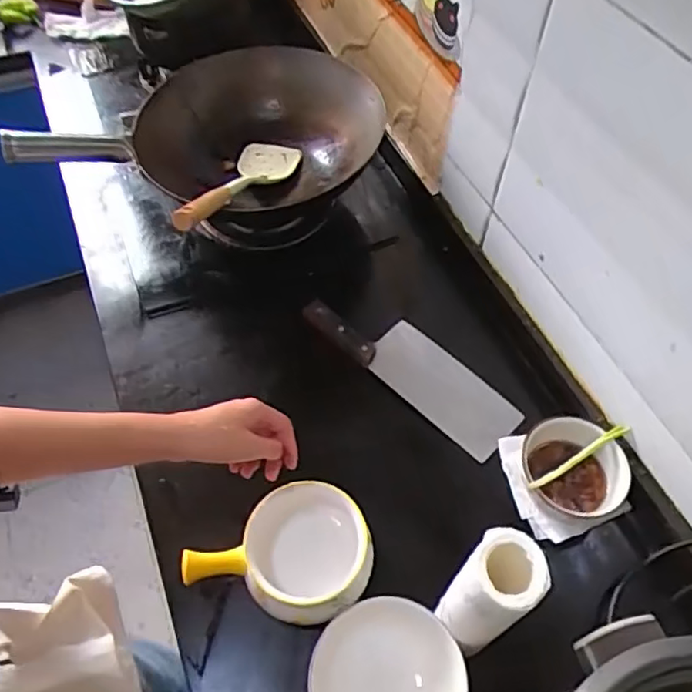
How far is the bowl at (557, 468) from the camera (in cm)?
69.8
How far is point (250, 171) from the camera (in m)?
0.804
